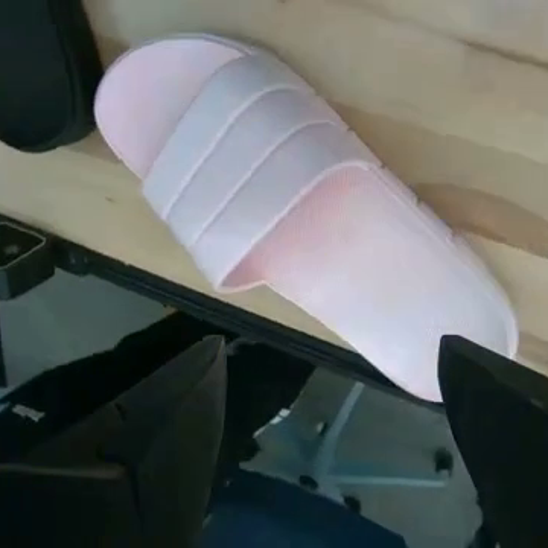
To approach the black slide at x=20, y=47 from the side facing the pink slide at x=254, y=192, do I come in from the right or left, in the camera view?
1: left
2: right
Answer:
2: right
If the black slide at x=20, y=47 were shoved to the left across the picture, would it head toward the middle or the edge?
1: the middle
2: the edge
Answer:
2: the edge
